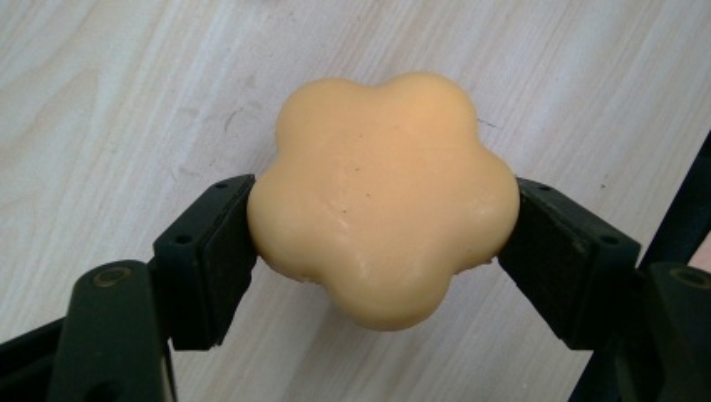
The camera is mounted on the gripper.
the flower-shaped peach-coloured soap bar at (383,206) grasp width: 0.060 metres
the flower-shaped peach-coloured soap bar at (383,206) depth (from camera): 0.076 metres
